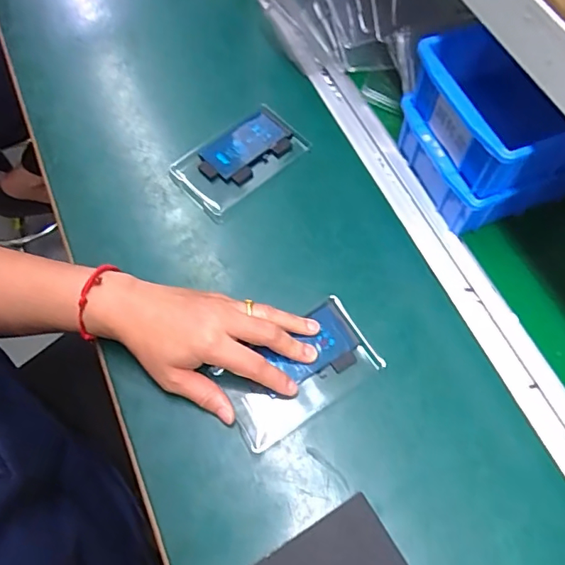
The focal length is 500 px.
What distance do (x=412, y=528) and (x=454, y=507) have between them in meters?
0.036

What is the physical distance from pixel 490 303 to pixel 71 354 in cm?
43.9

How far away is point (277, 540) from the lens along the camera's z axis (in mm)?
367

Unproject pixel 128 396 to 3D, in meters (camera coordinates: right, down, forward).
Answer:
(-0.125, 0.093, 0.409)

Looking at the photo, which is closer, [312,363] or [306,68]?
[312,363]

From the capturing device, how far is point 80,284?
1.290 ft

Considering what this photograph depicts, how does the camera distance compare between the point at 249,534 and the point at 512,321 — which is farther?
the point at 512,321

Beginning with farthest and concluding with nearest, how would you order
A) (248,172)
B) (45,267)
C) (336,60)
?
(336,60) > (248,172) > (45,267)

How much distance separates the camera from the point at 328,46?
1.832ft

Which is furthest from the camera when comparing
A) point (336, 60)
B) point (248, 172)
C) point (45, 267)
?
point (336, 60)

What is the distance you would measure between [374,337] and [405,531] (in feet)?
0.487

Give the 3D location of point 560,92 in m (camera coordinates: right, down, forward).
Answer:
(0.165, -0.113, 0.298)

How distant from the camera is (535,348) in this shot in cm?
43.5

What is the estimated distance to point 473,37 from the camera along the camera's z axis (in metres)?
0.410

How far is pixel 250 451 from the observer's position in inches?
15.32

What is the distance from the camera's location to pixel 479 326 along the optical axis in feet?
1.446

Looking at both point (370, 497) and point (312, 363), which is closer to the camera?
point (370, 497)

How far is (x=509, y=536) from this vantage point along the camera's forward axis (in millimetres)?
371

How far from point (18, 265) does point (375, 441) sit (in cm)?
31.9

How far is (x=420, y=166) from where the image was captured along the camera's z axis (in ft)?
1.624

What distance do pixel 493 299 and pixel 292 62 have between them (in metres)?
0.341

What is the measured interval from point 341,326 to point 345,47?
1.004 feet

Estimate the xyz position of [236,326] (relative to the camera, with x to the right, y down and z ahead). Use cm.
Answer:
(-3.6, 3.4, 38.6)
